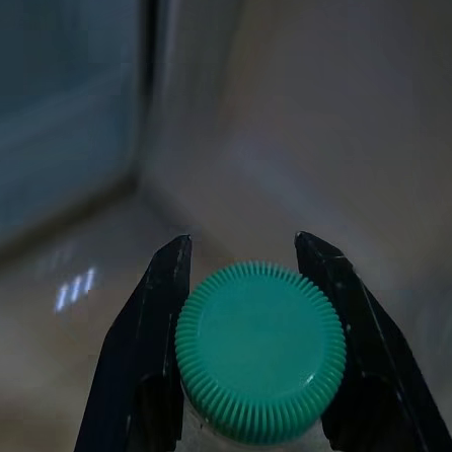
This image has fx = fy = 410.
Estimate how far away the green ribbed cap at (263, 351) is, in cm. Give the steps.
Actual span ≈ 2.8 cm
Edges: (180, 372), (341, 332)
Span in the image = √((341 - 180)² + (372 - 332)²) = 166 px
Depth = focal length × actual span / span in the image = 410 × 2.8 / 166 = 6.9 cm
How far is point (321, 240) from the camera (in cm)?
10.2
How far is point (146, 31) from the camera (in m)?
0.41
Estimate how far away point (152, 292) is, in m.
0.08
